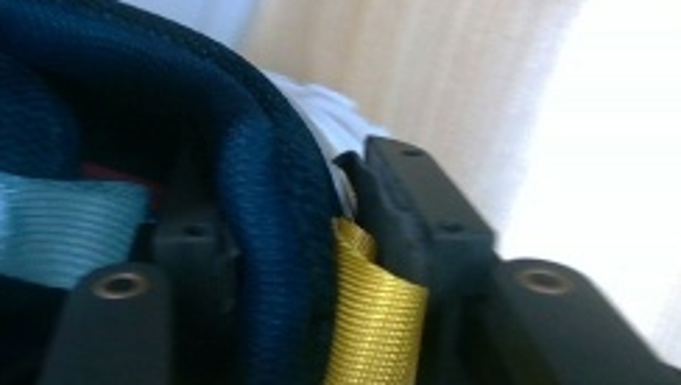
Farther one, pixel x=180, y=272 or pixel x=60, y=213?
pixel x=60, y=213
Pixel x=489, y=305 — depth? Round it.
0.08 m
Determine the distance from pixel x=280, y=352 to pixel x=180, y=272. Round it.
0.02 m
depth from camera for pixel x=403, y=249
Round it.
0.09 m
